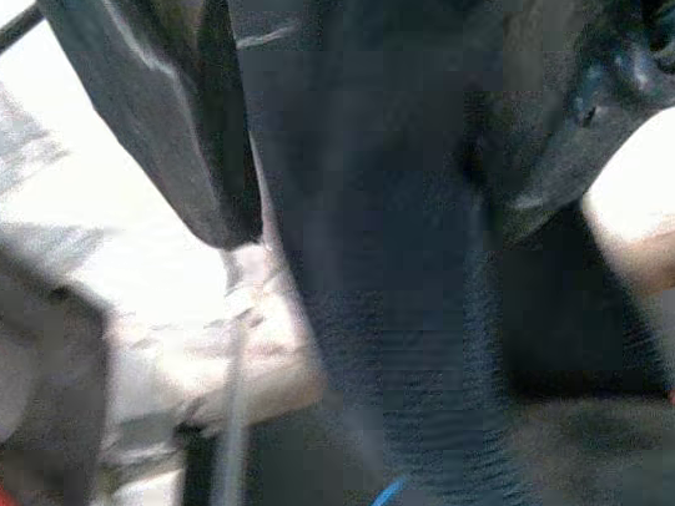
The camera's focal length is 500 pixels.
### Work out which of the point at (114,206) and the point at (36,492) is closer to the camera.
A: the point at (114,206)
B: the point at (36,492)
B

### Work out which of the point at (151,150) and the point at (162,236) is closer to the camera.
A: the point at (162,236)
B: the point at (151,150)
B

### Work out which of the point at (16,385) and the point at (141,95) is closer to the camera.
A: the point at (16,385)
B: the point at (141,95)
B

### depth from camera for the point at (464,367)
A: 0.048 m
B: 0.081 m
B

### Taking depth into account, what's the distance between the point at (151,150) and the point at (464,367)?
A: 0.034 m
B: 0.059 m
B

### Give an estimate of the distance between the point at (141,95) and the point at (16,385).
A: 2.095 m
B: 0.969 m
B

